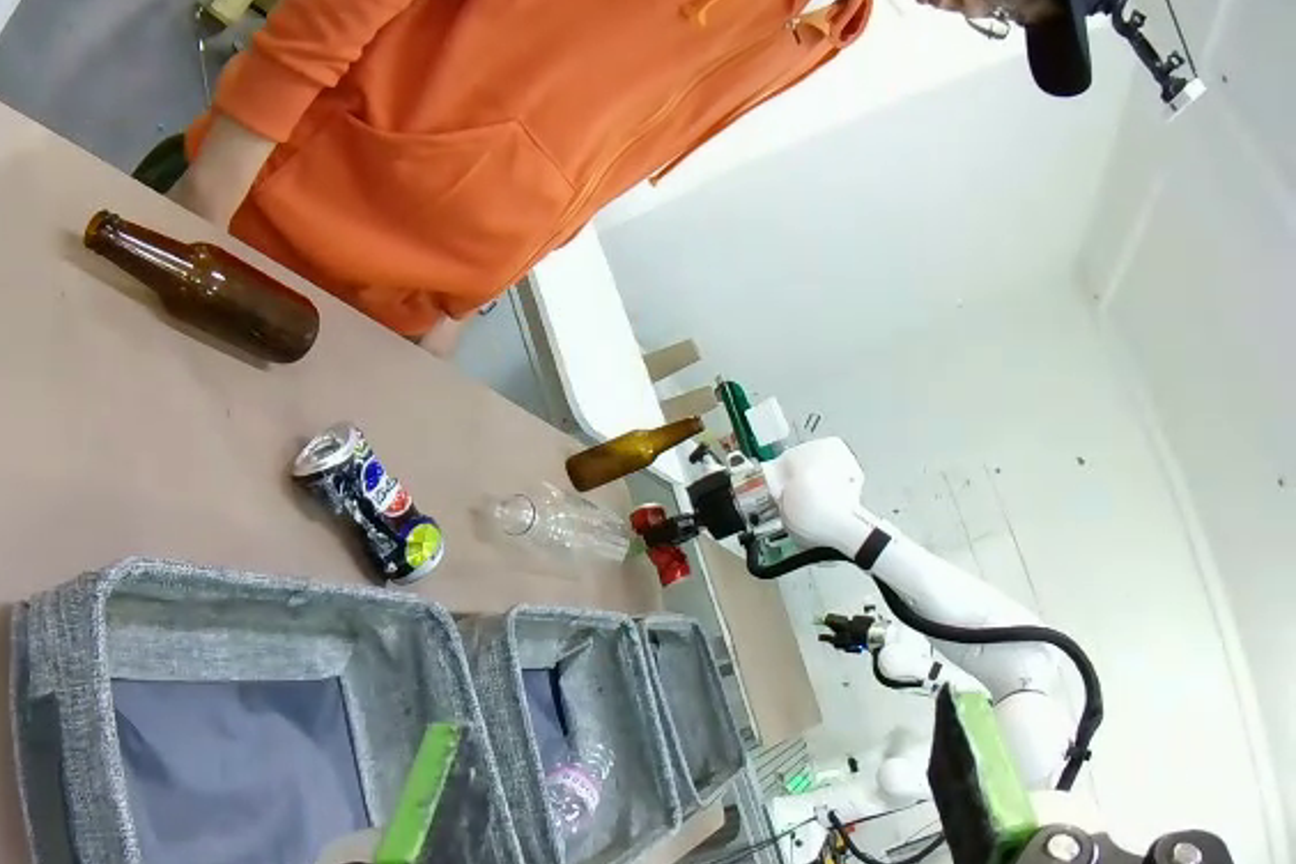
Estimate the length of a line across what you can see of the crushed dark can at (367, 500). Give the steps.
Physical size ~ 13.2 cm
Opposite edges: (312, 439), (430, 570)
Size in the image = sqrt((430 - 312)**2 + (570 - 439)**2) = 176 px
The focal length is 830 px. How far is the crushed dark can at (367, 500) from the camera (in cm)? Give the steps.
Distance from the camera = focal length * physical size / size in the image = 830 * 13.2 / 176 = 62.2 cm
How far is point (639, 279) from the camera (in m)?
3.291
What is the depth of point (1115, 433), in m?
3.408
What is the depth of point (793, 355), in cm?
398.5
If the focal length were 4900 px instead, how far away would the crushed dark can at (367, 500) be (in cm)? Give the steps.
Distance from the camera = focal length * physical size / size in the image = 4900 * 13.2 / 176 = 367.5 cm
